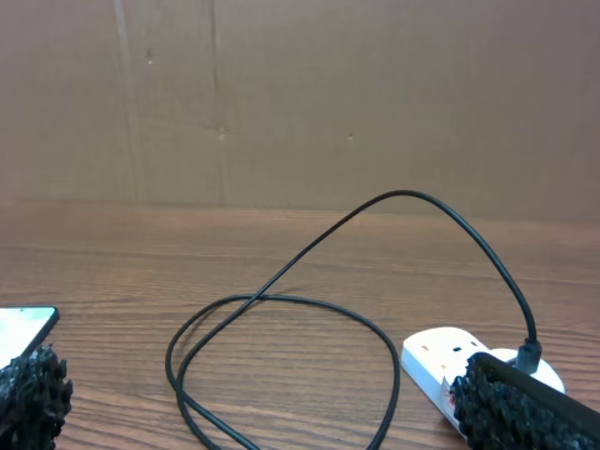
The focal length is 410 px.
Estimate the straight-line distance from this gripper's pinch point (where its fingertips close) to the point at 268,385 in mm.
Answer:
248

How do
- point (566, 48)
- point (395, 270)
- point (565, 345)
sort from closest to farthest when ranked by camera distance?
point (565, 345)
point (395, 270)
point (566, 48)

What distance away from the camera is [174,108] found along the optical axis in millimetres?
593

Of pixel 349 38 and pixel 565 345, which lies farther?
pixel 349 38

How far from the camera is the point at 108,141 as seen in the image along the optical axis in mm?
621

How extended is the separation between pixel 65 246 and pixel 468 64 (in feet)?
1.916

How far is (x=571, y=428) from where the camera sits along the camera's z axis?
2.58 inches

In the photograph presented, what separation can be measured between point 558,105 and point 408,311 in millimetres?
363

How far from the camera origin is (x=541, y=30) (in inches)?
20.55

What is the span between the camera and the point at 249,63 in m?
0.561

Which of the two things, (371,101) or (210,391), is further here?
(371,101)

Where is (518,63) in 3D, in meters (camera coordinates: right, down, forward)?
(0.278, -0.208, 0.538)

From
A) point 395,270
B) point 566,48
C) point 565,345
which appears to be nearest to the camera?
point 565,345

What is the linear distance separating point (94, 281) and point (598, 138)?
0.668 metres

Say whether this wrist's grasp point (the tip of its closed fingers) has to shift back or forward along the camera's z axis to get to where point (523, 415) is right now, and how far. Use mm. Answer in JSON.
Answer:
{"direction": "back", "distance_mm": 18}

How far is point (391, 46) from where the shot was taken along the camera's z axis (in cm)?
54.1

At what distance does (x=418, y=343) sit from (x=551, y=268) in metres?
0.256

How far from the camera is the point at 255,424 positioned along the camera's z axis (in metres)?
0.291

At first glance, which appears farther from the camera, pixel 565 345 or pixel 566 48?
pixel 566 48

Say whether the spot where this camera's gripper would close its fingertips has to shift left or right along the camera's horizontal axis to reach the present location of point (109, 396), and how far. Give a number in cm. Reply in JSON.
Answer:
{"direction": "left", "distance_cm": 14.2}

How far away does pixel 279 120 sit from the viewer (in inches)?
23.19

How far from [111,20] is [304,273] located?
446 millimetres

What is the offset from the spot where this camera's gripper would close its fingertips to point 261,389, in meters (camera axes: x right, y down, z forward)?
(-0.023, 0.096, 0.226)

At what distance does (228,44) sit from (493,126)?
381 mm

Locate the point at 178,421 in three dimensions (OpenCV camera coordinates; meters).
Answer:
(-0.089, 0.144, 0.290)

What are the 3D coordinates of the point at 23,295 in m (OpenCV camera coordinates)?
(-0.304, 0.078, 0.420)

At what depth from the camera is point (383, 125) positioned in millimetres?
581
